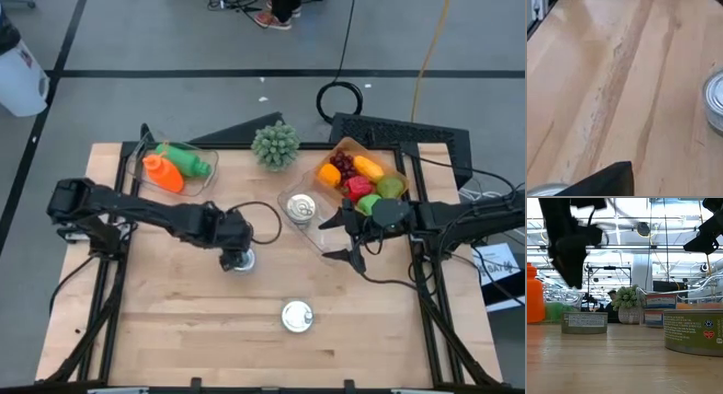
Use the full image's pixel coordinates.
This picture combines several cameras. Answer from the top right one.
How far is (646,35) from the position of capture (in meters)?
0.52

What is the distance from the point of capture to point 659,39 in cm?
50.3

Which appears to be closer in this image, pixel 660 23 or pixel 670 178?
pixel 670 178

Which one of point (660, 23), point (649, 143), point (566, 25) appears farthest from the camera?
point (566, 25)

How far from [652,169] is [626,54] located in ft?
0.68

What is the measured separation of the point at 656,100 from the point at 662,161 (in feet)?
0.30

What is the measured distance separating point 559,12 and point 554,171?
0.35 meters

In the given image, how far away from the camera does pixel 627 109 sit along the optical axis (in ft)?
1.34

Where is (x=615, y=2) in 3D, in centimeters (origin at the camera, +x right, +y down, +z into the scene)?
(-1.2, -16.3, 62.0)

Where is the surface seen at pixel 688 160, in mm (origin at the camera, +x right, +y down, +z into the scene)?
(62, 61, 331)

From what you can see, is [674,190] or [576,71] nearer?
[674,190]

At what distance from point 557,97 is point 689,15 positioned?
0.23 meters

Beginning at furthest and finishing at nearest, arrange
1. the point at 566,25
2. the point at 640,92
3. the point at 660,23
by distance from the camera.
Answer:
1. the point at 566,25
2. the point at 660,23
3. the point at 640,92

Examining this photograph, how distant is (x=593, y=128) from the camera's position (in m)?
0.40

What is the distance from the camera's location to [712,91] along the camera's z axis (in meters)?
0.34

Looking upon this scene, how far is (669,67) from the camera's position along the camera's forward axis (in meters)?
0.45

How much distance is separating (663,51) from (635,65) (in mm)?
45

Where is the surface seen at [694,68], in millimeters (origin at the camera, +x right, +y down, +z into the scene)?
(89, -37, 434)

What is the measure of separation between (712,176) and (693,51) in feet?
0.67

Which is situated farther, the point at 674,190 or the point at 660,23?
the point at 660,23

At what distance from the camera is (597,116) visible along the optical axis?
1.353 feet

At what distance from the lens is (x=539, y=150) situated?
0.40 m

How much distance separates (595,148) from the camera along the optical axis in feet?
1.23
